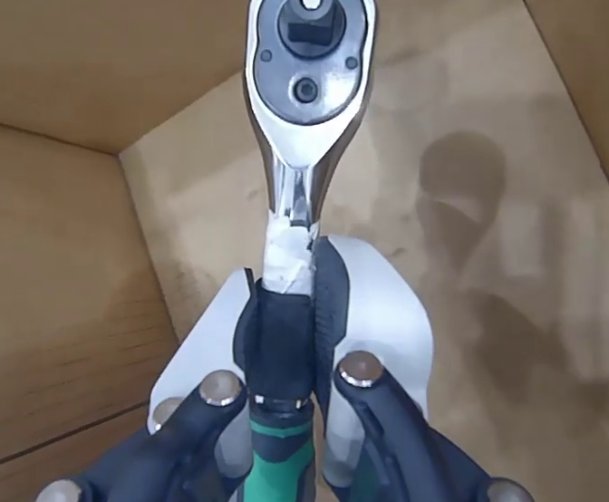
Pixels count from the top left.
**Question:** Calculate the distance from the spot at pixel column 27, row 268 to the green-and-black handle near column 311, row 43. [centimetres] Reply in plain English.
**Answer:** Around 16.3 cm.

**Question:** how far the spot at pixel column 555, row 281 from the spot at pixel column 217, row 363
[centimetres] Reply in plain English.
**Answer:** ~14.1 cm

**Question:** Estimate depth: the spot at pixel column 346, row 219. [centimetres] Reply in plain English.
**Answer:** The camera is 20.6 cm from the spot at pixel column 346, row 219.

